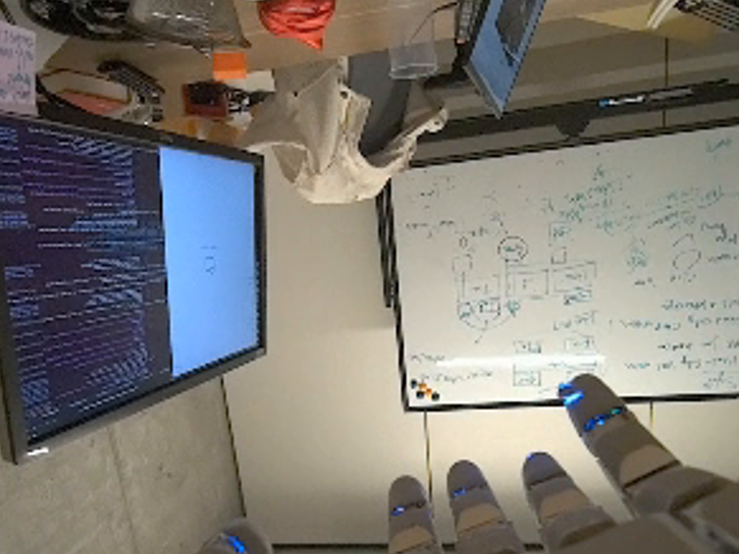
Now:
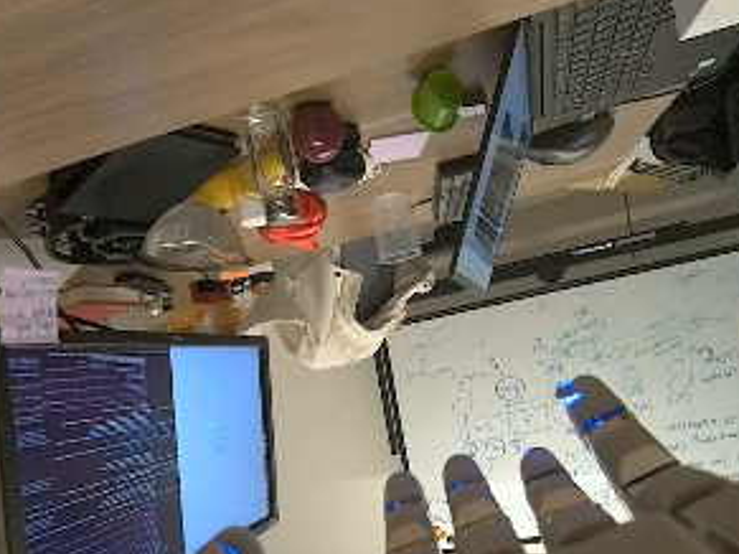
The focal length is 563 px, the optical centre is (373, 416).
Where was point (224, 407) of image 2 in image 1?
[215, 225]
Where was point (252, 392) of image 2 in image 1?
[245, 213]
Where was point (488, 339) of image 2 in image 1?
[498, 192]
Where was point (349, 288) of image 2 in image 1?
[354, 114]
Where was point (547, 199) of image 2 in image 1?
[581, 38]
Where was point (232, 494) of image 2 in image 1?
[221, 317]
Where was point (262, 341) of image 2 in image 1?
[258, 159]
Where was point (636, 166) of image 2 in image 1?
[684, 3]
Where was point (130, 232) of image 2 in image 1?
out of view
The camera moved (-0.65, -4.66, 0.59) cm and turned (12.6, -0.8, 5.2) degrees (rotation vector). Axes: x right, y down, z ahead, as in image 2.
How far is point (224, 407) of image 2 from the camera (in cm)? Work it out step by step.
Match in image 1: (215, 225)
Lens distortion: small, but non-square pixels can throw off triangulation
Depth by eye ≈ 104.0 cm
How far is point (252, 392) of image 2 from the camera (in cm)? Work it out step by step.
Match in image 1: (245, 213)
Lens distortion: small, but non-square pixels can throw off triangulation
Depth by eye ≈ 114.3 cm
